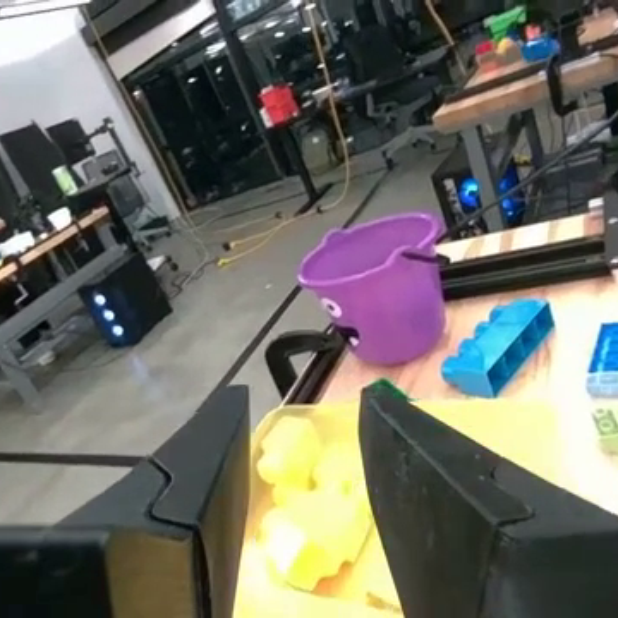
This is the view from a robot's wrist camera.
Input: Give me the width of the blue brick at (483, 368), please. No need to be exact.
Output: Maybe 6 cm.
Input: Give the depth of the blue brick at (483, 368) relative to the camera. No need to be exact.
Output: Roughly 52 cm.
